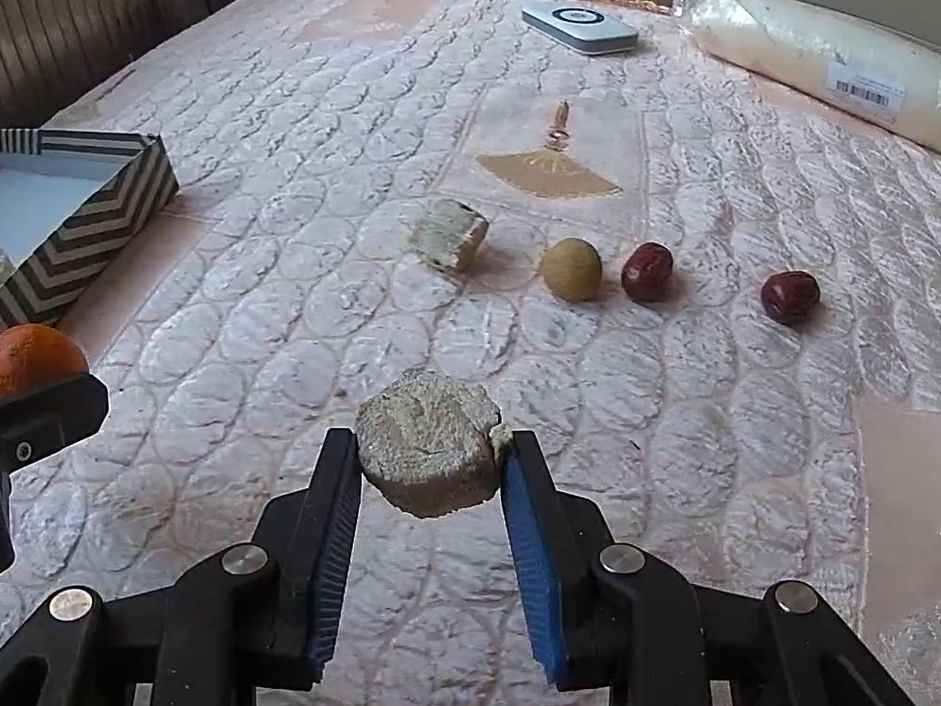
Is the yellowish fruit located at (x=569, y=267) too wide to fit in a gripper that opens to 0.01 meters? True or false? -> true
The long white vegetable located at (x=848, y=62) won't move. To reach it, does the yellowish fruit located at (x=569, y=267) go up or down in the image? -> up
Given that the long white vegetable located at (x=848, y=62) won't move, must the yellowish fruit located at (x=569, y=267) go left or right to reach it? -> right
